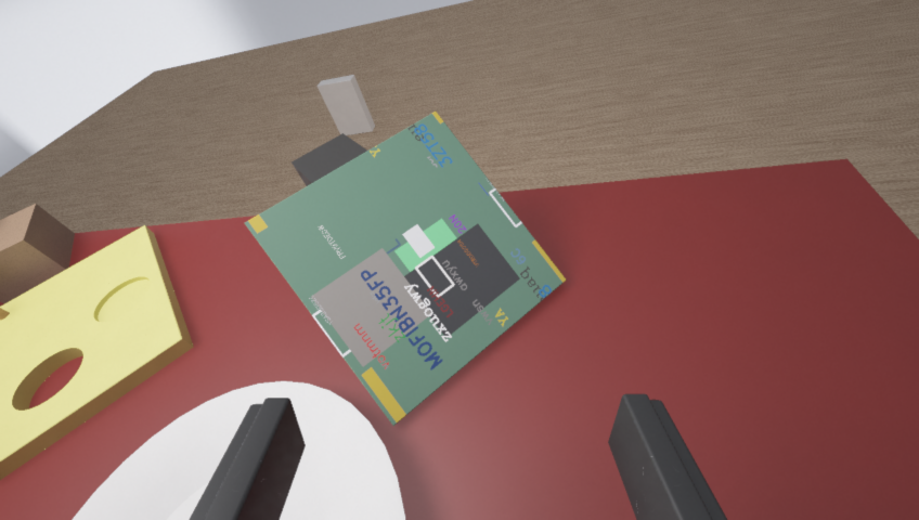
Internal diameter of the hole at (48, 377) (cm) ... 5
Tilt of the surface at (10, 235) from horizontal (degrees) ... 0
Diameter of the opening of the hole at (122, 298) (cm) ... 5
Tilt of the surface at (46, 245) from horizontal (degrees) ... 90
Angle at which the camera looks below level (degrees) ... 46
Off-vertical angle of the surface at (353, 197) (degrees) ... 51
